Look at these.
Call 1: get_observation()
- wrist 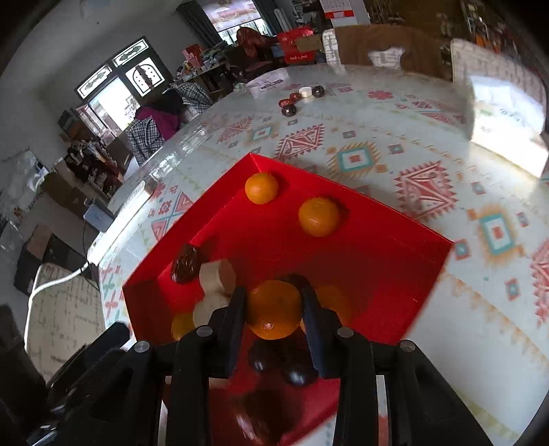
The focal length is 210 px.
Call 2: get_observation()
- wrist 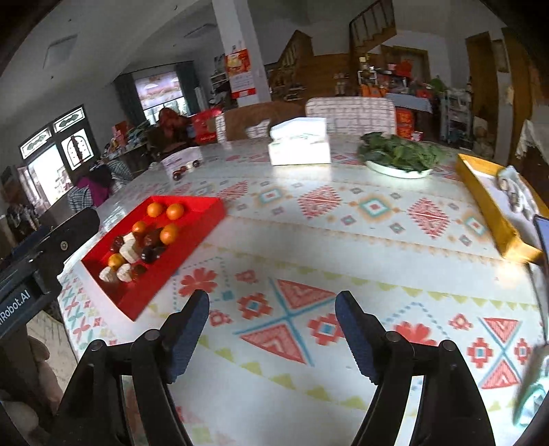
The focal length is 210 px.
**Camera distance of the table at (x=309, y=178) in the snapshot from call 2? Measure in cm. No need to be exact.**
roughly 41 centimeters

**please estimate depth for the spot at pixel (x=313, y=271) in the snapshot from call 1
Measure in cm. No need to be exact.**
roughly 17 centimeters

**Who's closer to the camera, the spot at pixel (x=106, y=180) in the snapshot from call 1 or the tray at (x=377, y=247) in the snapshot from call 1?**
the tray at (x=377, y=247) in the snapshot from call 1

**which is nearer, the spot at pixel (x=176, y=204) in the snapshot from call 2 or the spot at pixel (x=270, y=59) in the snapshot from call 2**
the spot at pixel (x=176, y=204) in the snapshot from call 2

